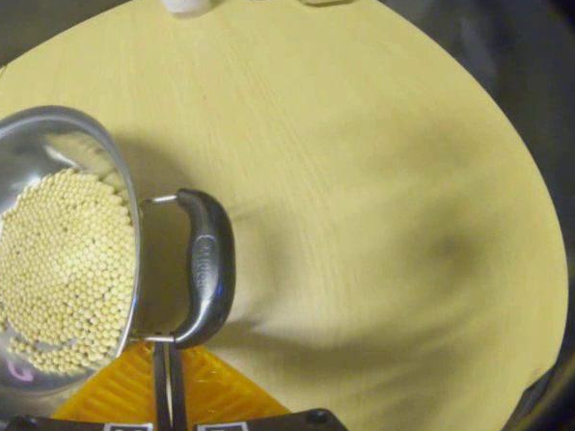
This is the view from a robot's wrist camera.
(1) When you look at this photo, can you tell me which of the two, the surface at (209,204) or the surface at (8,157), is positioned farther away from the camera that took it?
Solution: Probably the surface at (8,157).
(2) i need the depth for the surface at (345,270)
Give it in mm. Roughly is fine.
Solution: Somewhere near 193 millimetres.
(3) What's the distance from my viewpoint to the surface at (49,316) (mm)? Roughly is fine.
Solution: Depth: 169 millimetres.
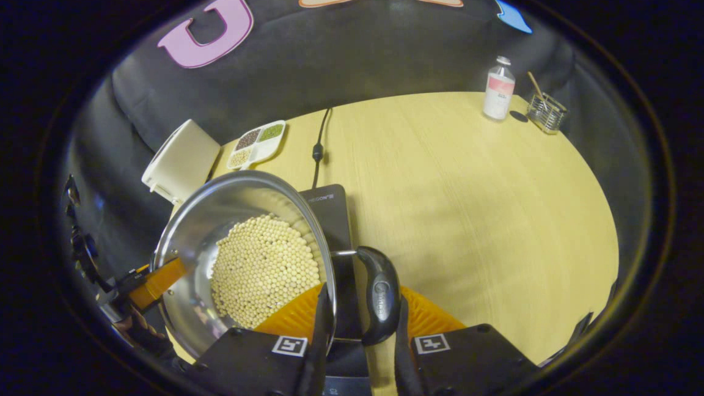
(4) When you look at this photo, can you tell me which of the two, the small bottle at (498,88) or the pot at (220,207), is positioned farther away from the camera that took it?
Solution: Probably the small bottle.
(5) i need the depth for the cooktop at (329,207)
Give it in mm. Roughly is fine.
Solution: Somewhere near 227 millimetres.
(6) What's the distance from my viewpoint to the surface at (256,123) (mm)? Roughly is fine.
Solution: Depth: 459 millimetres.
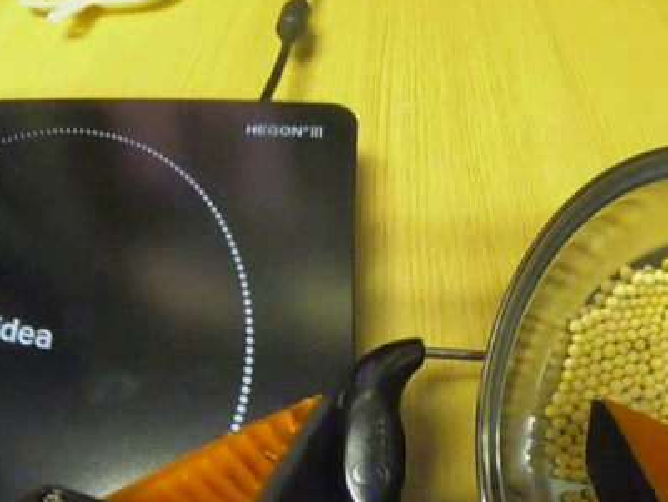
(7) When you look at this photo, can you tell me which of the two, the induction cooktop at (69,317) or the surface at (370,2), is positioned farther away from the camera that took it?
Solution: Probably the surface at (370,2).
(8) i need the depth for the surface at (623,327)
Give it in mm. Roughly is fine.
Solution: Somewhere near 193 millimetres.
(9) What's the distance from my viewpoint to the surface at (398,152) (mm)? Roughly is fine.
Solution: Depth: 275 millimetres.
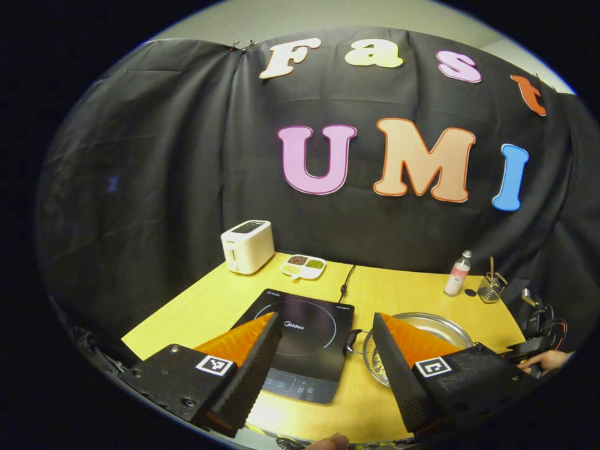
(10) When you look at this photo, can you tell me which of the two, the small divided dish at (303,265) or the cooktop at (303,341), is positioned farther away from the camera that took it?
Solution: Probably the small divided dish.
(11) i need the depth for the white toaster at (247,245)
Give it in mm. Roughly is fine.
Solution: Somewhere near 671 millimetres.
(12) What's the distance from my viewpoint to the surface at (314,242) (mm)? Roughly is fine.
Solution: Depth: 820 millimetres.
